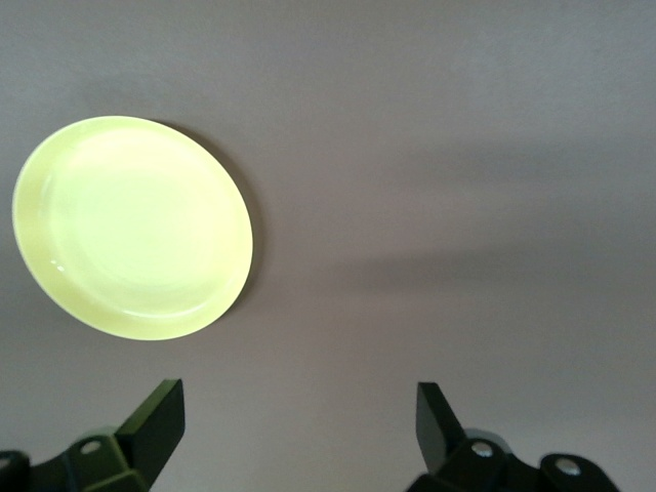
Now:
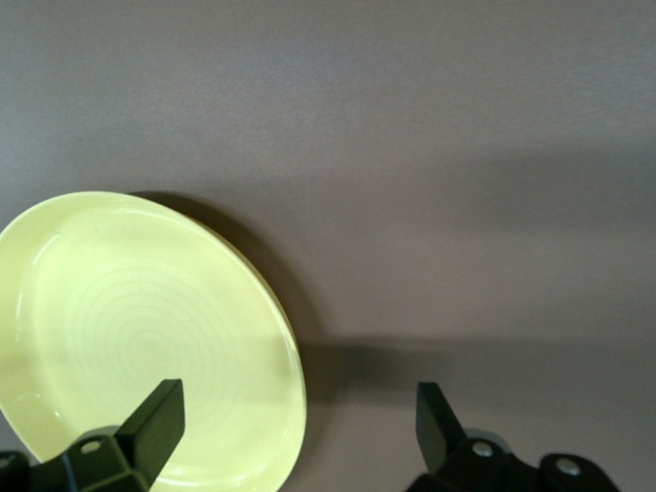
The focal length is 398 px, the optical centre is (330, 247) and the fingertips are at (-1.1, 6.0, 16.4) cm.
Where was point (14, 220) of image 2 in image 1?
[53, 135]
